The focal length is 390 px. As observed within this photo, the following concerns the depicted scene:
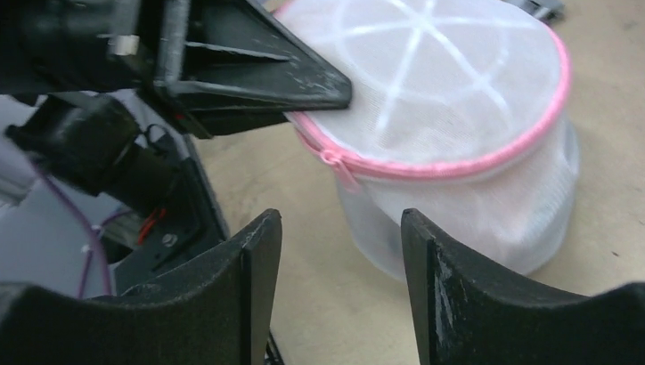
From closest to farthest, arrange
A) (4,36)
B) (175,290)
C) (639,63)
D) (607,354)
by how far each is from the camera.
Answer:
(607,354)
(175,290)
(4,36)
(639,63)

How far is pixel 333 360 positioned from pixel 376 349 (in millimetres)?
33

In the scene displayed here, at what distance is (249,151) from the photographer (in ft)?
1.436

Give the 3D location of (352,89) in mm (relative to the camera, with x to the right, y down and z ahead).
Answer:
(14, -44, 183)

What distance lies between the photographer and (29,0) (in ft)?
0.620

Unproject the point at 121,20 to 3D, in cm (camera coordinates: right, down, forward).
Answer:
(-8.6, -6.9, 16.8)

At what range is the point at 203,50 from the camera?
7.03 inches

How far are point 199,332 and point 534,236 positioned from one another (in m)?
0.175

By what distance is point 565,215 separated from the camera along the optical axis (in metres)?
0.205

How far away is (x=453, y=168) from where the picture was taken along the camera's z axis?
16.6 centimetres

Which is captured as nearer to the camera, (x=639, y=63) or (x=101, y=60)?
(x=101, y=60)

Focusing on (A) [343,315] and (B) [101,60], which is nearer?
(B) [101,60]

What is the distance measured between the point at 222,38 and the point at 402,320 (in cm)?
20.5

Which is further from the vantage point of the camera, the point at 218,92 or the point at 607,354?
the point at 218,92

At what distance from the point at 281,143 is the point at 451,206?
10.46 inches

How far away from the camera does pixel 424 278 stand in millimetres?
106

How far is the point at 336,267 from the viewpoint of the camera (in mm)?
306

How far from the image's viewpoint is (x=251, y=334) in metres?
0.103

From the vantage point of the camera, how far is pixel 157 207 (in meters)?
0.437

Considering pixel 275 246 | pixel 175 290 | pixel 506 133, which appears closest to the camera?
pixel 175 290

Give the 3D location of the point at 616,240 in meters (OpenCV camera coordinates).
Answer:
(0.174, 0.035, 0.218)

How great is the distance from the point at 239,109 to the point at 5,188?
65.5 centimetres

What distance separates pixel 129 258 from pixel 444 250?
41.1cm
